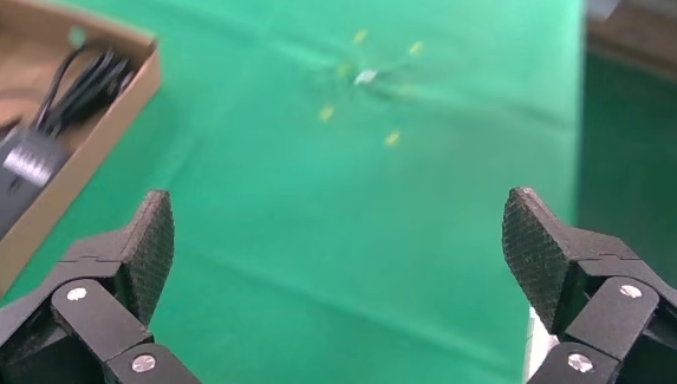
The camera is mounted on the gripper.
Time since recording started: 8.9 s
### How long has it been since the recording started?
8.9 seconds

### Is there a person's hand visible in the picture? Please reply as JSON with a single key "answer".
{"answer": "no"}

### Estimate the distance between the camera and the point at (510, 314). Roughly is fine. Answer in a sentence.
That's 39 centimeters.

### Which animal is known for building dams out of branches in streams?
The beaver

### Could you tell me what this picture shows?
Two black gripper fingers reach in over a bright green covering with a few yellowish marks on it, while an open cardboard box holding black cables and a dark device sits at the upper left.

